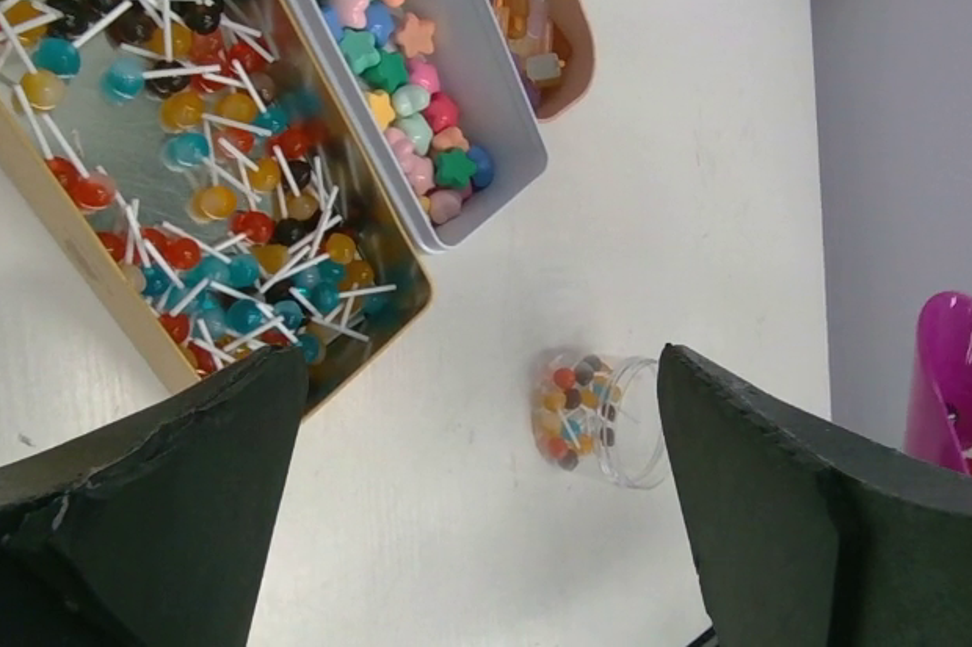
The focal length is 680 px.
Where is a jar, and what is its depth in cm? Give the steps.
Location: (593, 395)
Edges: (599, 354), (599, 478)
Size in pixels = 478 − 354 = 124 px
Real size ≈ 8.7 cm
Distance from the camera = focal length × real size ÷ size in pixels = 680 × 8.7 ÷ 124 = 47.7 cm
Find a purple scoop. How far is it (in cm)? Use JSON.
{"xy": [971, 412], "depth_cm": 29.5}
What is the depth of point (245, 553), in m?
0.12
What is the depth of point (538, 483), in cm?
45.0
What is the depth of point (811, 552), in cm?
7.9
